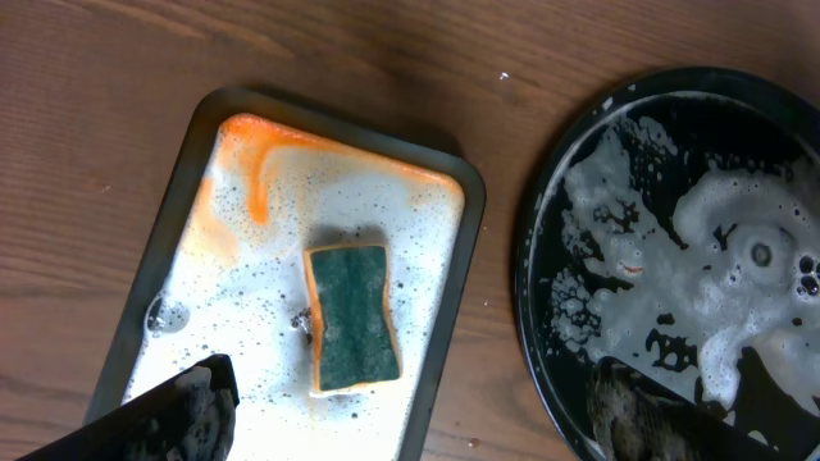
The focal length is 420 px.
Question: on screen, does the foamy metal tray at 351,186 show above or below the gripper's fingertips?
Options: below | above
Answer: above

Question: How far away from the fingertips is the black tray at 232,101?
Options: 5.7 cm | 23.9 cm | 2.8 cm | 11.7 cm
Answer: 23.9 cm

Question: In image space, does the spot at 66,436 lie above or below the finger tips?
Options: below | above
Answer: below

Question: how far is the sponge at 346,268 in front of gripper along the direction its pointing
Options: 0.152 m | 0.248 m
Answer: 0.152 m

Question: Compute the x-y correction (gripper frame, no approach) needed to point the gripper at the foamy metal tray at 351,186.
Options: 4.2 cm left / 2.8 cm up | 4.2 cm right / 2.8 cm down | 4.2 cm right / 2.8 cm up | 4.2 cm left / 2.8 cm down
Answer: 4.2 cm left / 2.8 cm down

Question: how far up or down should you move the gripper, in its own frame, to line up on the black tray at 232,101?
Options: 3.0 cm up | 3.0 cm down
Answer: 3.0 cm up

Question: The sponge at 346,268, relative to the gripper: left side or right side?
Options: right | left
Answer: left

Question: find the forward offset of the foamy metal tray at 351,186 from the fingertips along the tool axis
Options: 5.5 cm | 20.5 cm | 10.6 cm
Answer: 20.5 cm

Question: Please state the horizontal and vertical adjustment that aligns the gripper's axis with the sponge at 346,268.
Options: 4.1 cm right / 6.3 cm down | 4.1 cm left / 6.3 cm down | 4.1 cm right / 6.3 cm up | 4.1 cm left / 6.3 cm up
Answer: 4.1 cm left / 6.3 cm down

